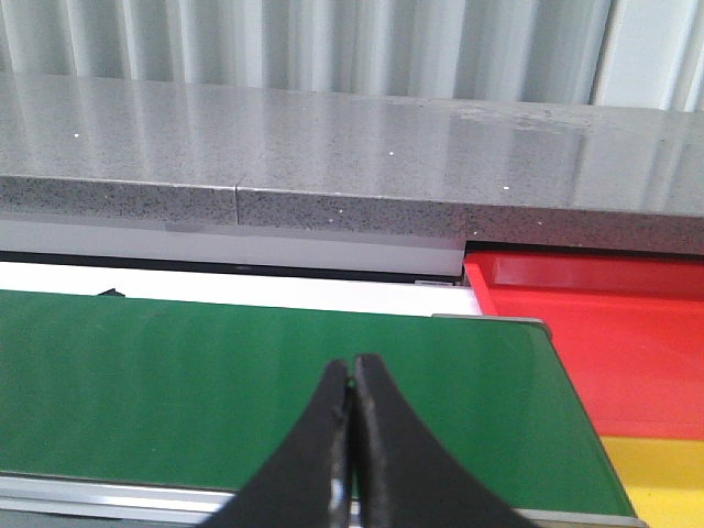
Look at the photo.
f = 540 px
**What is the separation between the fingertips and the yellow tray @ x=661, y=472? Give it in mm. Reply in plain English.**
The gap from the gripper tips to the yellow tray is around 297mm.

